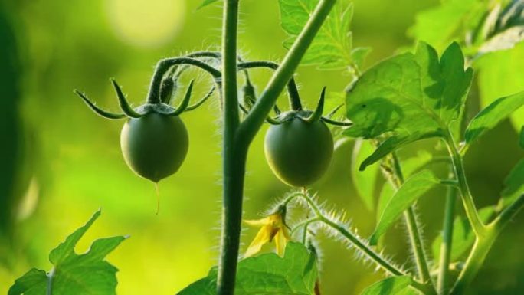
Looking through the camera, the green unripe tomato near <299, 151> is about 19.0 inches away.
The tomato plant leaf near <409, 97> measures 1.1 inches across.
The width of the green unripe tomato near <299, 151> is 0.9 inches.
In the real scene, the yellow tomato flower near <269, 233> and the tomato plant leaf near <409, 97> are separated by 3.0 inches, point to point.
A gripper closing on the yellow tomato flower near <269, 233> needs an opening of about 0.7 inches.
